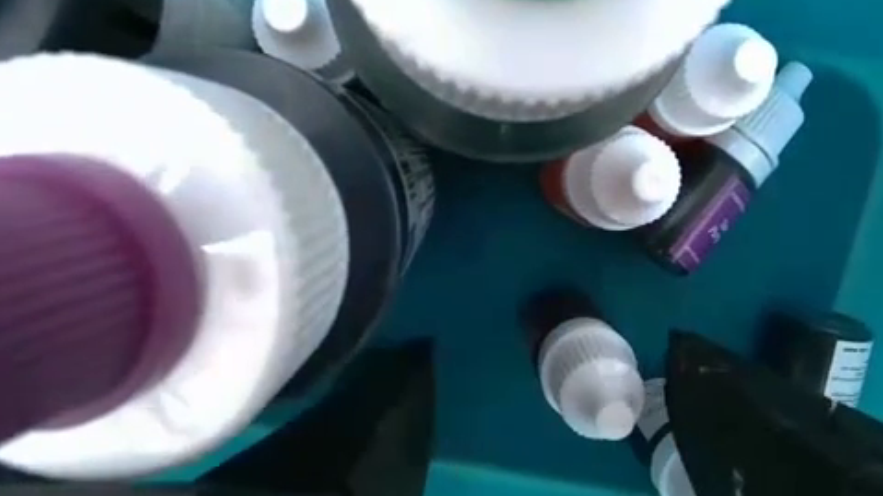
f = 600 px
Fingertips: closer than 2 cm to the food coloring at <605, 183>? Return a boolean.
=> False
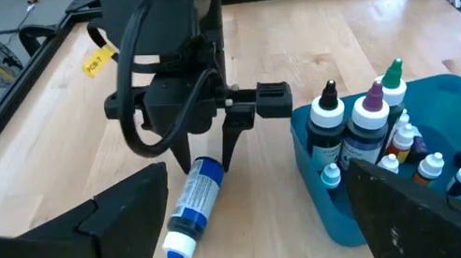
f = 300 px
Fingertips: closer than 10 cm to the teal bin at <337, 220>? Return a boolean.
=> False
